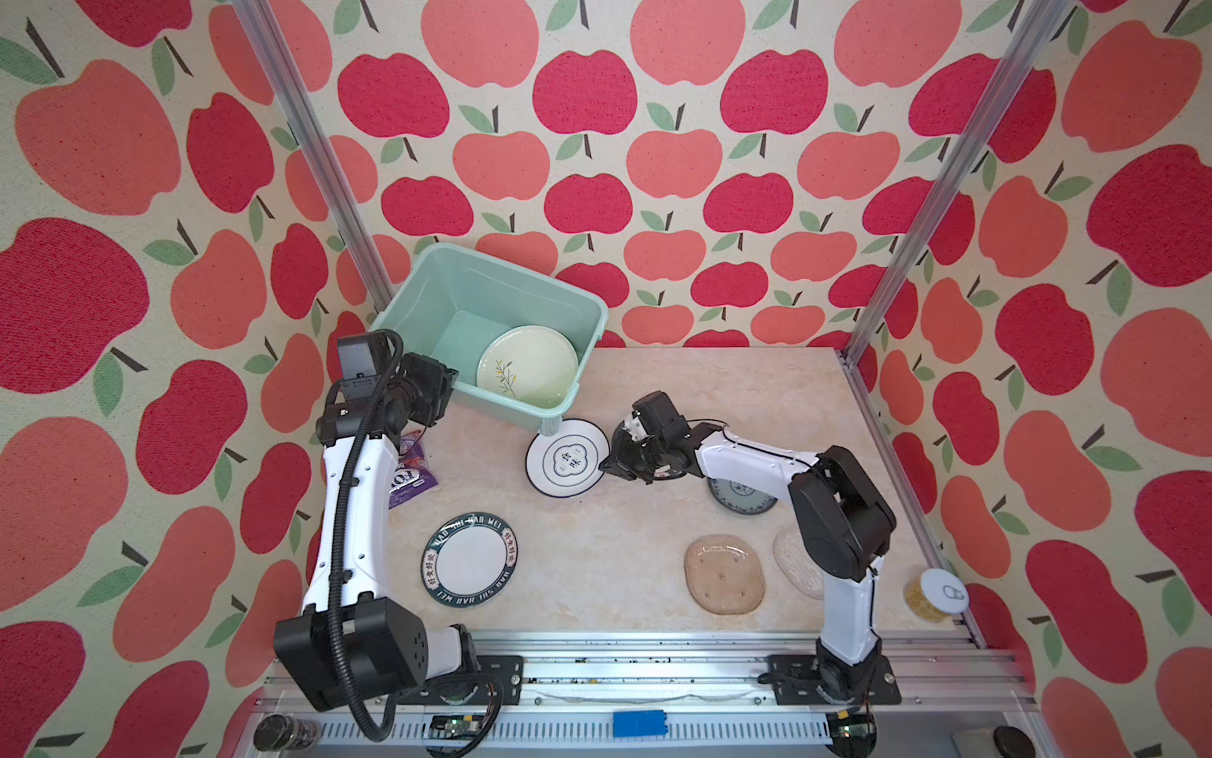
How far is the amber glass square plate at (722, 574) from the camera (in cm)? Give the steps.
Actual size ≈ 14.6 cm
Opposite edges: (684, 580), (761, 569)
Size in pixels = √((761 - 684)² + (580 - 569)²) = 78 px
Focal length ≈ 460 px
Depth = focal length × actual size / size in pixels = 460 × 14.6 / 78 = 86.1 cm
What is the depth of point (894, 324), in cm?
111.5
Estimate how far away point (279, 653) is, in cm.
38.1
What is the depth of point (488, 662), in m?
0.767
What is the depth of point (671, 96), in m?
0.830
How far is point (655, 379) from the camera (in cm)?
119.3
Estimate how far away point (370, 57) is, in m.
0.772
